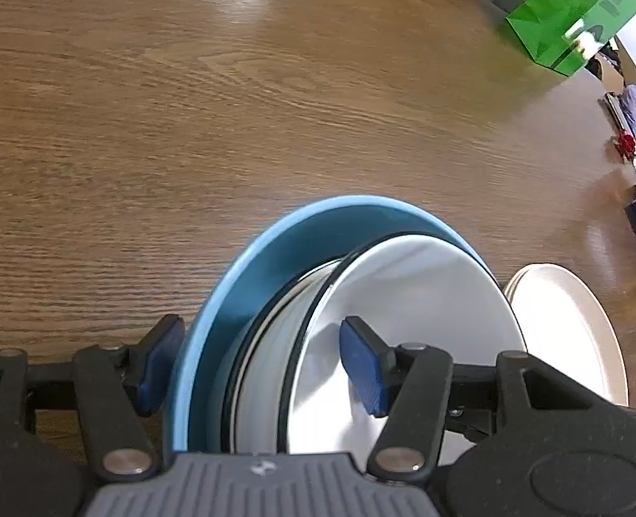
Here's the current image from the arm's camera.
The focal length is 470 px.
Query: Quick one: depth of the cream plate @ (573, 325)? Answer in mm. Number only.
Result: 401
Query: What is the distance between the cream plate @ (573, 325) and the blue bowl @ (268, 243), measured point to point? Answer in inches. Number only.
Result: 15.2
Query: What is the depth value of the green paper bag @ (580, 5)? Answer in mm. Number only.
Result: 593
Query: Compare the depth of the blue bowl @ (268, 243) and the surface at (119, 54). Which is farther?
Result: surface at (119, 54)
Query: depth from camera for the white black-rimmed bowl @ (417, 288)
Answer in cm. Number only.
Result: 15.9
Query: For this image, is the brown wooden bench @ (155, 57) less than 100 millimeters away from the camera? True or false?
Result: false
